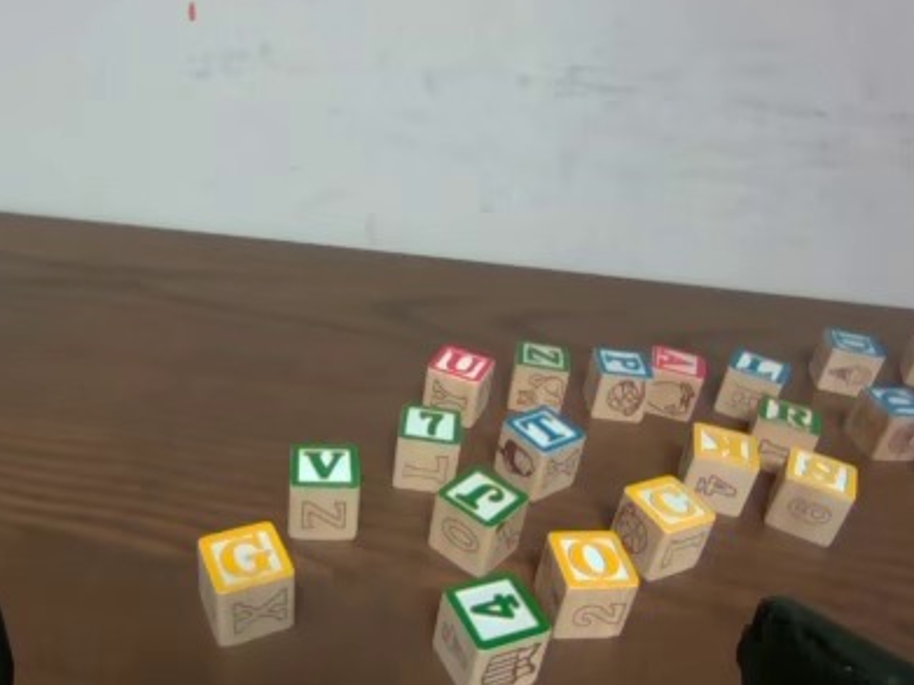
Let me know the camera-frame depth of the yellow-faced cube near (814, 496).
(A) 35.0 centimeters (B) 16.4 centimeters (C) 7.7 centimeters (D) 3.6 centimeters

A

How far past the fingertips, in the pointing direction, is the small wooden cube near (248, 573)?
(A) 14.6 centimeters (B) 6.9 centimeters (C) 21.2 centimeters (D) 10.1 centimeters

A

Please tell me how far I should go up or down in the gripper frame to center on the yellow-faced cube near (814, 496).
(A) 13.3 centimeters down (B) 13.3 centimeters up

A

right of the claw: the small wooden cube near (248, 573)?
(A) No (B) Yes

A

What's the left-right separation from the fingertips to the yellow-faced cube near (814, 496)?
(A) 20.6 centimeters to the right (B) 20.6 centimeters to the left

A

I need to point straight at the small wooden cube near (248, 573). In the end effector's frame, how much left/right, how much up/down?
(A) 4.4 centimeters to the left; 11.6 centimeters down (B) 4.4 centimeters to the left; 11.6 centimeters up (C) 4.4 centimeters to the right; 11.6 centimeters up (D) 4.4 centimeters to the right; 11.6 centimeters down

A

